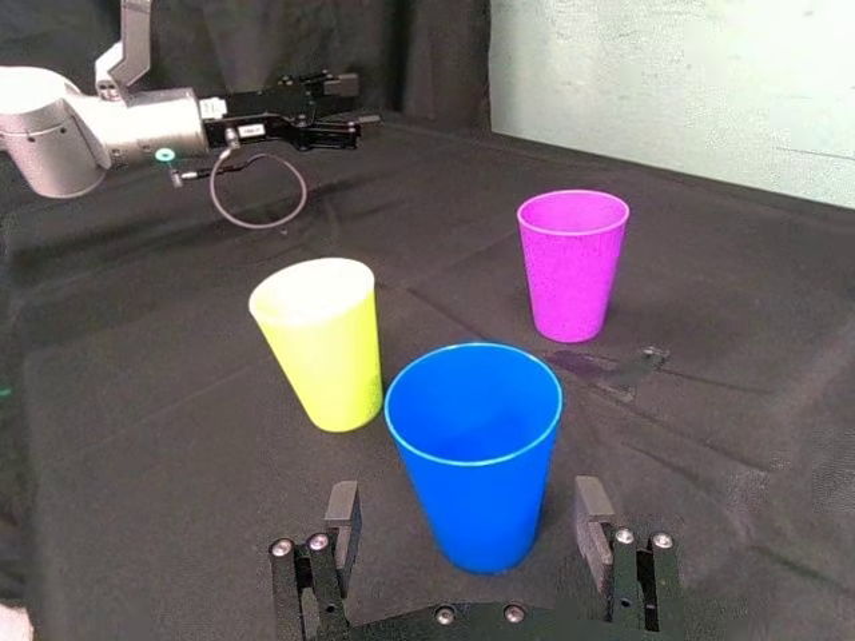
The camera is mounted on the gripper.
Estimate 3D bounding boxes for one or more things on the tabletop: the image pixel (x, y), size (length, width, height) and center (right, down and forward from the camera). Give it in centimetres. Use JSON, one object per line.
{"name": "blue cup", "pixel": [473, 426], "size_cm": [6.2, 6.2, 8.1], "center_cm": [2.0, 6.1, 21.4]}

